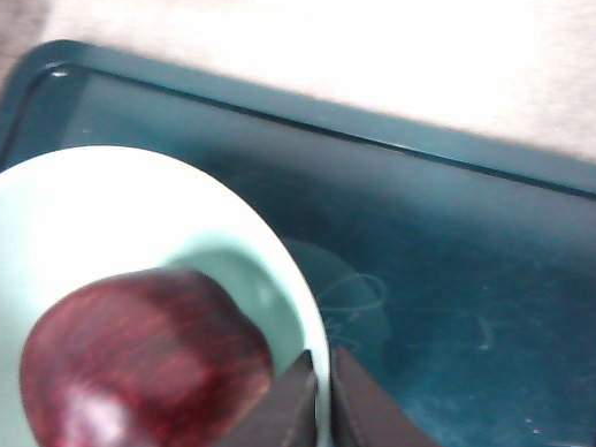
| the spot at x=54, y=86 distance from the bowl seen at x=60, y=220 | 4 inches |
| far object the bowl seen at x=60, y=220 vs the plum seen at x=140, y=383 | the bowl |
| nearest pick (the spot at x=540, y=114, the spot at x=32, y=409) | the spot at x=32, y=409 |
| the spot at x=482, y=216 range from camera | 7 inches |
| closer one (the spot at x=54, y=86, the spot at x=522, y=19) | the spot at x=522, y=19 |
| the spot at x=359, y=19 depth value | 8 inches |
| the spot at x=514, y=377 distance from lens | 6 inches |
